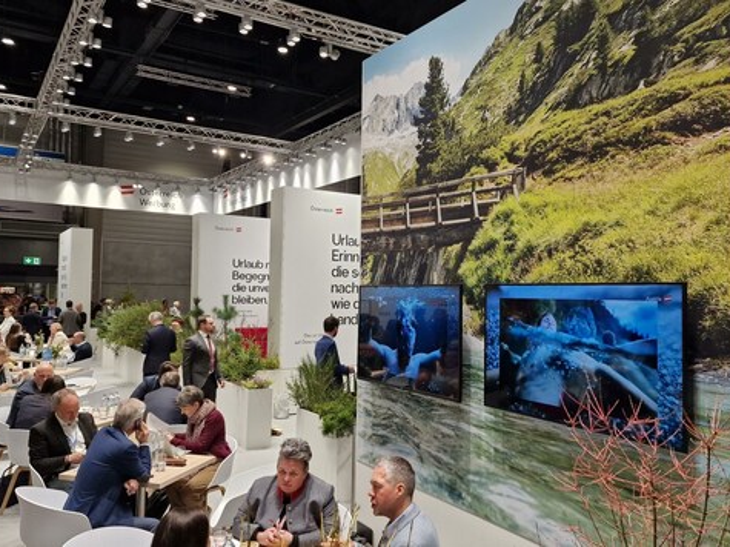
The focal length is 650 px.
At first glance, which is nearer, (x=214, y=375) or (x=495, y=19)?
(x=495, y=19)

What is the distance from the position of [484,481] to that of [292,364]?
573 centimetres

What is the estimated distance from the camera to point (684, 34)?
282cm

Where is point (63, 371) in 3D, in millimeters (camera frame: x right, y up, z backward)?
(-3898, -1265, -8610)

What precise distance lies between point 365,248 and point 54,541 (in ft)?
9.52

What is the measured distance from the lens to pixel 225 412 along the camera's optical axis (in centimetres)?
809

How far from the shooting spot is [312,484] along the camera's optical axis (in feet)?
11.0

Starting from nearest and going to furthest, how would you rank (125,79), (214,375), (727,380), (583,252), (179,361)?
(727,380) → (583,252) → (214,375) → (179,361) → (125,79)

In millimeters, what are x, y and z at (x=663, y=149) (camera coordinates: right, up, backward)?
(1342, 557, -2892)

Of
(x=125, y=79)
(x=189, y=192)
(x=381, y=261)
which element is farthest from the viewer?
(x=189, y=192)

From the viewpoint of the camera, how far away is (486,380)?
3.81 meters

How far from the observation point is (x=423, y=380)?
4321 millimetres

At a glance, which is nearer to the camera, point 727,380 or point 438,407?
point 727,380

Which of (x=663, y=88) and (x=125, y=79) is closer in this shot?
(x=663, y=88)

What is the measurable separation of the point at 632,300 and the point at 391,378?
7.03ft

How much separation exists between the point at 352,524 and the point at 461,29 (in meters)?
3.18

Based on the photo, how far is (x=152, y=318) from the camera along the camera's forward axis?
979 centimetres

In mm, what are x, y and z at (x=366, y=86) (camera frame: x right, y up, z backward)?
(15, 1558, -5452)

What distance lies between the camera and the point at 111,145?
21.0 m

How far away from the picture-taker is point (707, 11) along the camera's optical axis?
2.74m

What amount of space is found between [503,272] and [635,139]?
1065 mm

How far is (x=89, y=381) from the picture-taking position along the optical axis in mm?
8288

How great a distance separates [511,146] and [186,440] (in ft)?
10.4
